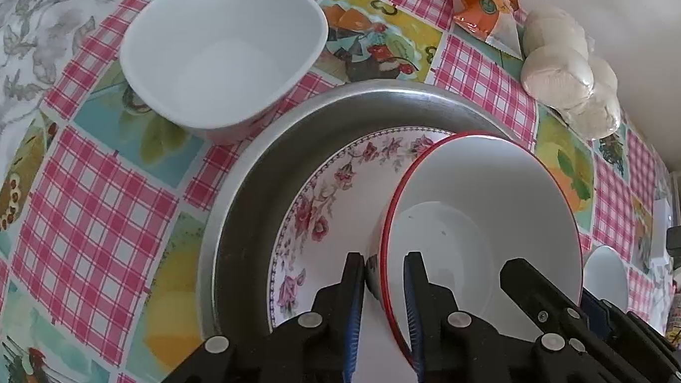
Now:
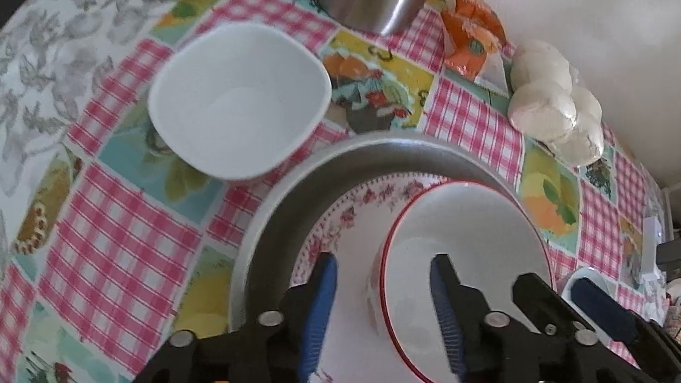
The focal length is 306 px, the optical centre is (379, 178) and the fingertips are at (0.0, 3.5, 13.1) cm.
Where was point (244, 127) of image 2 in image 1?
[229, 80]
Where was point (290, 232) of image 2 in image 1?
[276, 194]
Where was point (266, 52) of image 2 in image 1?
out of view
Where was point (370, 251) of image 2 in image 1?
[370, 216]
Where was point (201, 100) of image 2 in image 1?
[183, 52]
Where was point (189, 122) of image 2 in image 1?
[168, 74]
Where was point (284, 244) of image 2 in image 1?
[269, 209]
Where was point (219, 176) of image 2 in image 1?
[194, 127]
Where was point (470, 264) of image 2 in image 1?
[484, 234]
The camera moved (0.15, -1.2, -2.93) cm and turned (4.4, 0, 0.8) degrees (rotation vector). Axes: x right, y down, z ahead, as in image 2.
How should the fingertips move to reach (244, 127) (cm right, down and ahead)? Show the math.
In image 1: (229, 80)
Lens distortion: too large to triangulate
Depth ≈ 21.9 cm
Right of the camera ≈ -10.6 cm
Down from the camera ≈ -4.0 cm
Offset = (right, down, depth) − fingertips = (-10.6, -4.0, 21.9) − (0.0, 3.5, 13.1) = (-10.6, -7.5, 8.8) cm
Would the fingertips close on that exact spot? no
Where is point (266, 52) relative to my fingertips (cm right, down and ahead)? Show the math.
In image 1: out of view, so can't triangulate
Depth ≈ 19.6 cm
Right of the camera ≈ -8.1 cm
Down from the camera ≈ -9.1 cm
Offset = (right, down, depth) − fingertips = (-8.1, -9.1, 19.6) − (0.0, 3.5, 13.1) = (-8.1, -12.6, 6.5) cm
Would the fingertips close on that exact spot? no
